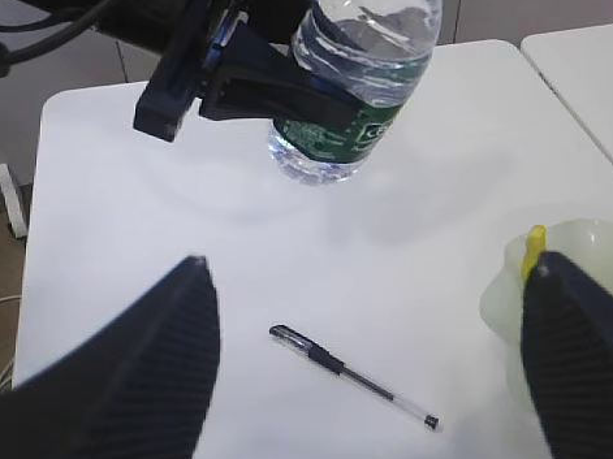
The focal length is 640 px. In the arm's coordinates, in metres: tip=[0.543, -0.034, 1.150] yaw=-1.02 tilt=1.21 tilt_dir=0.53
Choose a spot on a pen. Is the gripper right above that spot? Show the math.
Pen: at (292, 338)
Going straight down, the gripper lands: below the image
Gap right in the image: about -0.026 m
Gap up in the image: about 0.190 m
Image right, in the arm's axes = (cos(yaw), sin(yaw)) = (cos(-1.02), sin(-1.02)) = (0.523, -0.852)
Image up, in the arm's axes = (-sin(yaw), cos(yaw)) = (0.852, 0.523)
Move = gap right * image right + gap up * image up = -0.026 * (0.523, -0.852) + 0.190 * (0.852, 0.523) = (0.148, 0.122) m
Target = tip + move = (0.543, -0.034) + (0.148, 0.122) = (0.691, 0.088) m
Length of the move = sqrt(0.148^2 + 0.122^2) = 0.192 m
Lined up (within 0.02 m)? 0.192 >= 0.02, so no
